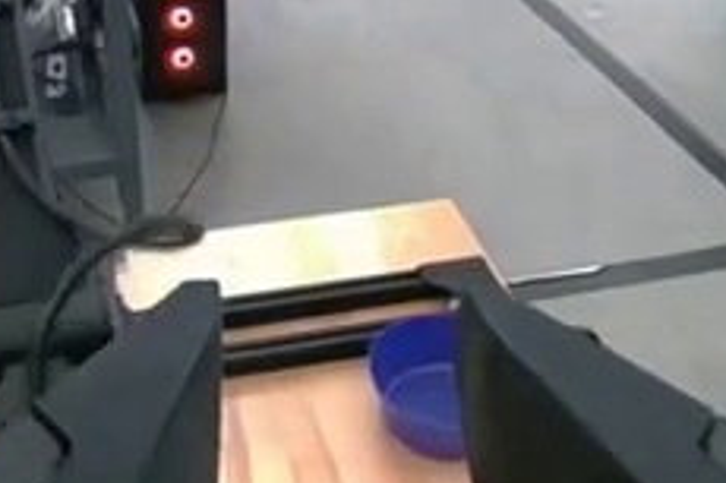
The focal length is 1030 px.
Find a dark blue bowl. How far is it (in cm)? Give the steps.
Position in the image: (418, 345)
Edges: (414, 317), (418, 453)
Span in pixels = √((418 − 414)² + (453 − 317)²) = 136 px
Physical span ≈ 10.8 cm
Distance = focal length × physical span / span in pixels = 1030 × 10.8 / 136 = 81.8 cm
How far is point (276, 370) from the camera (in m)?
0.832
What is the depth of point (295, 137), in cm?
272.7
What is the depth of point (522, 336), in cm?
9.1
